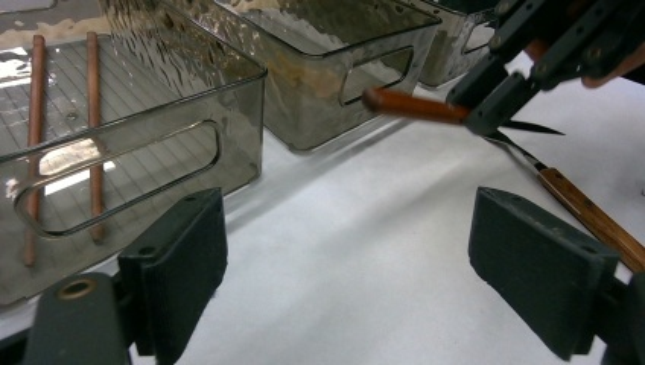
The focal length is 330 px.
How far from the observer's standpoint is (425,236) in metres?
0.208

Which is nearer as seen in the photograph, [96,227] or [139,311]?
[139,311]

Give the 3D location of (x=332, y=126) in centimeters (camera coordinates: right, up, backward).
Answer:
(0.7, 4.2, -25.0)

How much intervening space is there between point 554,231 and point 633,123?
41.7 centimetres

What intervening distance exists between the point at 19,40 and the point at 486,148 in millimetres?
422

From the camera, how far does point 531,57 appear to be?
0.694ft

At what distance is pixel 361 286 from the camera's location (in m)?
0.178

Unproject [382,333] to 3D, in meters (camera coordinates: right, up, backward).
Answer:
(0.029, -0.074, -0.162)

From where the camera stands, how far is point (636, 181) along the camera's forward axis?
0.283 metres

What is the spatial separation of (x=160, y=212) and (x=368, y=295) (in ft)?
0.388

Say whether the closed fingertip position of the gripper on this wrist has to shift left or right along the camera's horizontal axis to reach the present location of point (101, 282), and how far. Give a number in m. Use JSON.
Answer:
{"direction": "left", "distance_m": 0.050}

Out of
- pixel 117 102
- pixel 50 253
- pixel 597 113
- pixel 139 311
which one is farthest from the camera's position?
pixel 597 113

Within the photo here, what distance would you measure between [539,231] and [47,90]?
1.085 feet

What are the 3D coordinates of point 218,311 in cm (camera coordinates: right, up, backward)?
(-5.0, -6.2, -15.8)

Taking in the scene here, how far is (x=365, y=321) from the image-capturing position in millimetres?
164

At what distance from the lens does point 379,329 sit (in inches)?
6.41

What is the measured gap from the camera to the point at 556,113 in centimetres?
35.1

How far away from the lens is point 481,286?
188mm

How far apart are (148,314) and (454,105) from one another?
193 mm

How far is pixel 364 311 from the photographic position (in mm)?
169

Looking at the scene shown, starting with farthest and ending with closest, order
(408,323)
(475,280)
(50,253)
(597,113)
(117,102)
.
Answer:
(597,113) → (117,102) → (475,280) → (408,323) → (50,253)

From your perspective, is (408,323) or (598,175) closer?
(408,323)

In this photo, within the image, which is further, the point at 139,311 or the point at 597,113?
the point at 597,113

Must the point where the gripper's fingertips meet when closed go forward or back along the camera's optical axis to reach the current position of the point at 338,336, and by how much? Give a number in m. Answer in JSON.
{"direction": "forward", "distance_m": 0.044}

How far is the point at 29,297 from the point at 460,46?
37.4cm

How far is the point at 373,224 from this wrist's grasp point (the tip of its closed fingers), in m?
0.101

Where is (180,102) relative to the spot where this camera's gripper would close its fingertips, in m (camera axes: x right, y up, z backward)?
(-0.071, 0.042, -0.029)
